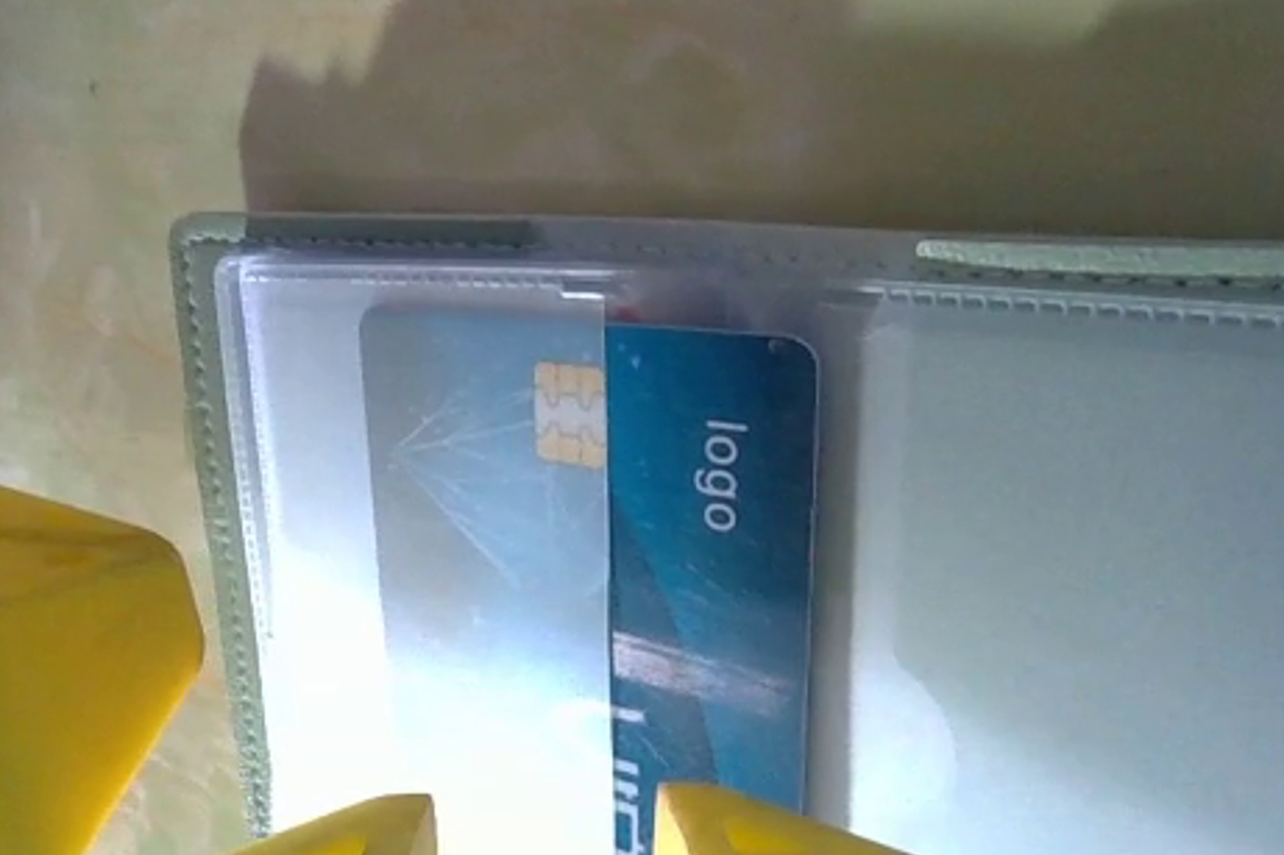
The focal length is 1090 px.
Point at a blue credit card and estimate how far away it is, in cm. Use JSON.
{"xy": [706, 408], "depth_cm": 10.7}
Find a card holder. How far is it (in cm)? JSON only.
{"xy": [1109, 639], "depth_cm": 9.3}
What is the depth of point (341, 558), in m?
0.14
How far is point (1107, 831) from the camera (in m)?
0.10
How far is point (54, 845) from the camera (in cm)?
10.2
